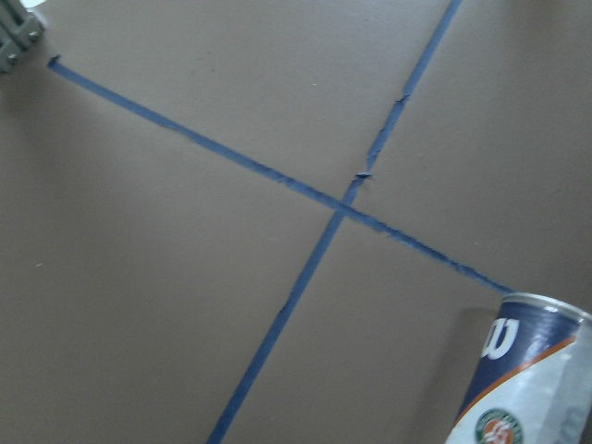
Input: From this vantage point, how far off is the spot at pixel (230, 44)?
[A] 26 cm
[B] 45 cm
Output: [B] 45 cm
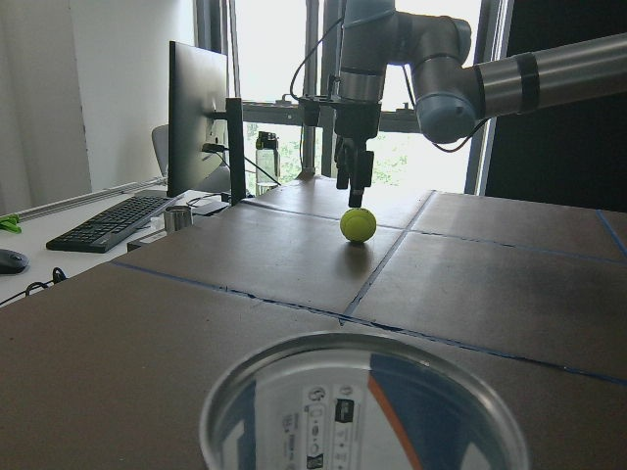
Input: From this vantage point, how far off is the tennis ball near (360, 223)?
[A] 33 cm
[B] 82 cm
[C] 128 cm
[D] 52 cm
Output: [B] 82 cm
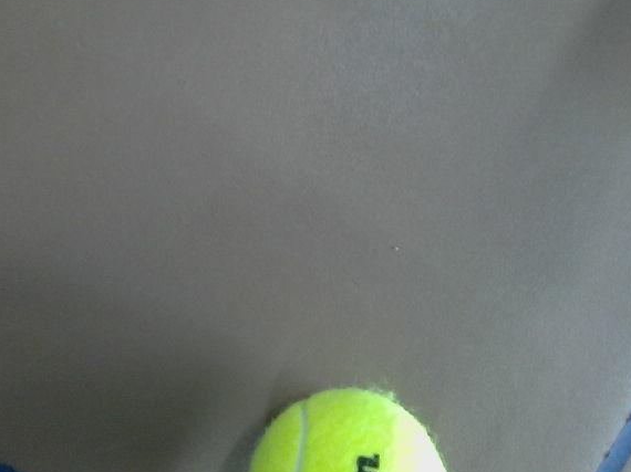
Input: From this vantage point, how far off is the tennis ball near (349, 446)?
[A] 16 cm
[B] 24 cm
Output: [A] 16 cm
